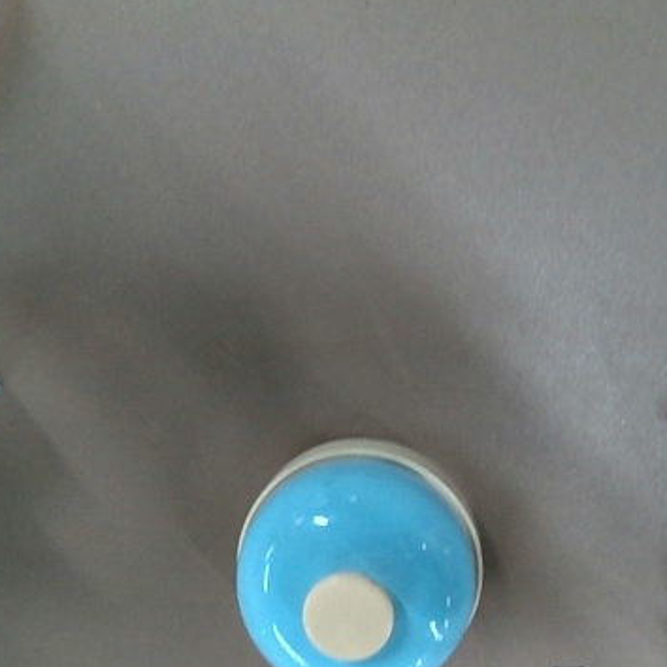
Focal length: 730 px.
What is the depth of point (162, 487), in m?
0.199
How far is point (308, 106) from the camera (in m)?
0.181
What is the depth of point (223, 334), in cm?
19.1
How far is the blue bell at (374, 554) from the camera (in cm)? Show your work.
True size ≈ 5.9 cm
Opposite edges: (268, 661), (445, 484)
Size in the image = √((445 - 268)² + (661 - 484)²) = 250 px
Depth = focal length · true size / size in the image = 730 · 5.9 / 250 = 17.2 cm
